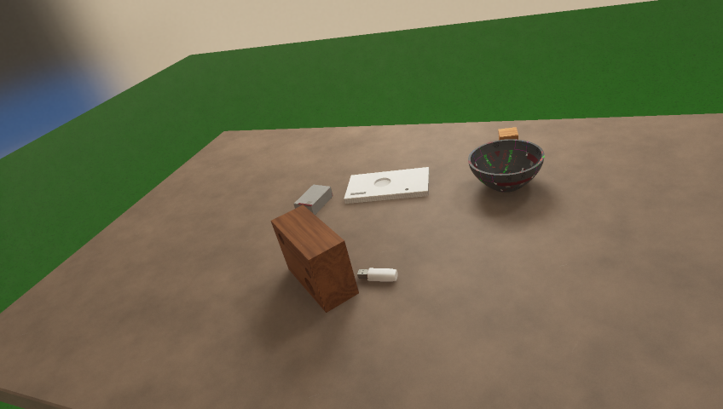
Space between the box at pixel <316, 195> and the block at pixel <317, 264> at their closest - 8 cm
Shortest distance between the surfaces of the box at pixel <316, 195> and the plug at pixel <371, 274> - 15 cm
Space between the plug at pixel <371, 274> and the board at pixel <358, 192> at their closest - 15 cm
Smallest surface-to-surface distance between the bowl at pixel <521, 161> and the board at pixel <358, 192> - 6 cm
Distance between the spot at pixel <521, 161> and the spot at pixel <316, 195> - 28 cm
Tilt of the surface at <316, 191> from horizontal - 0°
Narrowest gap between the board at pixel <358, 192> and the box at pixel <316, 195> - 2 cm
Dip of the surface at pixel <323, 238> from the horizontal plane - 0°
